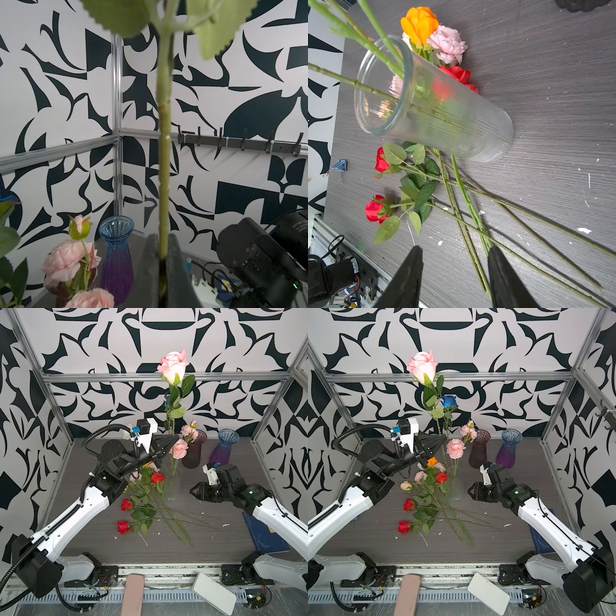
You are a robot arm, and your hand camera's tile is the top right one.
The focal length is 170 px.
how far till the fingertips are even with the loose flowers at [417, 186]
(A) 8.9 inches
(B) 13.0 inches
A
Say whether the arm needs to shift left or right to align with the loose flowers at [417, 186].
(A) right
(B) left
B
